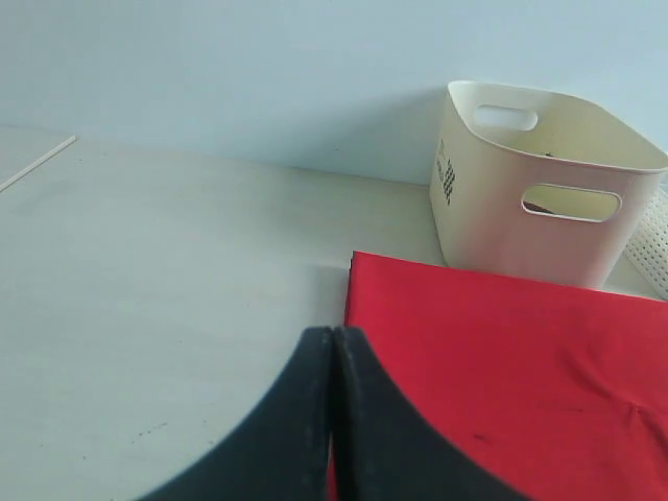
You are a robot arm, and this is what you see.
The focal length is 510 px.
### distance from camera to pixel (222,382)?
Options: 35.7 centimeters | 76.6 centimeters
35.7 centimeters

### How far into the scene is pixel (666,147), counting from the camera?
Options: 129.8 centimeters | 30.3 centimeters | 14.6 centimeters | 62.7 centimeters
62.7 centimeters

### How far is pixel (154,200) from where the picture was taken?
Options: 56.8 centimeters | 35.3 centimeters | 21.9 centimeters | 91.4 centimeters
56.8 centimeters

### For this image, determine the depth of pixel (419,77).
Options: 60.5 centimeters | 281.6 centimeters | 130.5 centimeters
60.5 centimeters

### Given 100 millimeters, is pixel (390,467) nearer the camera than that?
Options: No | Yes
Yes

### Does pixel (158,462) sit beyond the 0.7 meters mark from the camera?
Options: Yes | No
No

